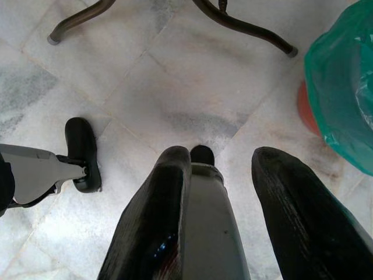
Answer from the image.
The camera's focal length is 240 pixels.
**The green bag seen at (x=343, y=87) and the spot at (x=132, y=113): which is further from the camera?**
spot at (x=132, y=113)

**Compute the depth of the spot at (x=314, y=77) in camera coordinates. (Unit: inches) Just the number.**
15.6

**For this image, determine the depth of the spot at (x=77, y=249). (Unit: inches) Just the number.**
25.2

**What distance separates the spot at (x=78, y=90) from the camera (inches)? Just the number.**
24.8

**Estimate depth: the spot at (x=104, y=60). (Unit: inches) Just the number.**
24.5

